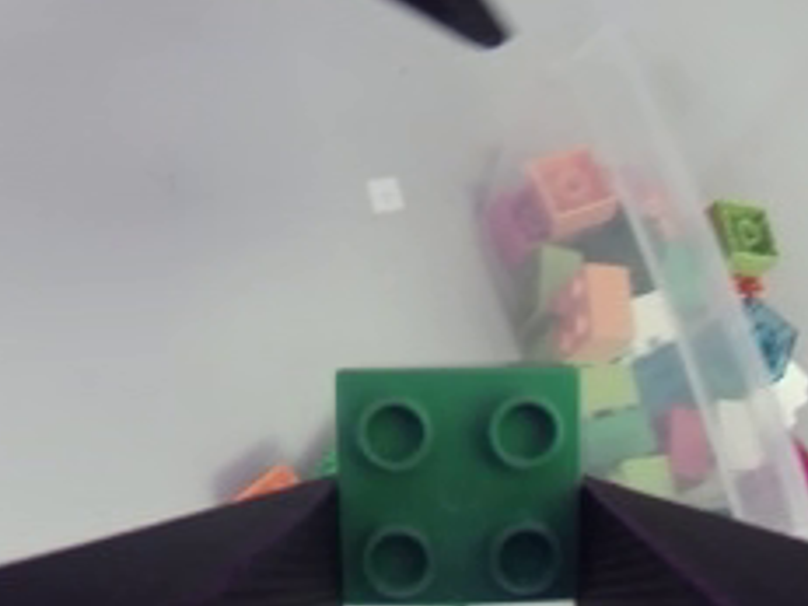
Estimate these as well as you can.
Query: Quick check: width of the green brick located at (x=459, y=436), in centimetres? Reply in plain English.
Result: The true width of the green brick located at (x=459, y=436) is 3.0 centimeters.
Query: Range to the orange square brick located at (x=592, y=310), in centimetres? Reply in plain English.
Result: The distance between the lens and the orange square brick located at (x=592, y=310) is 27.9 centimeters.
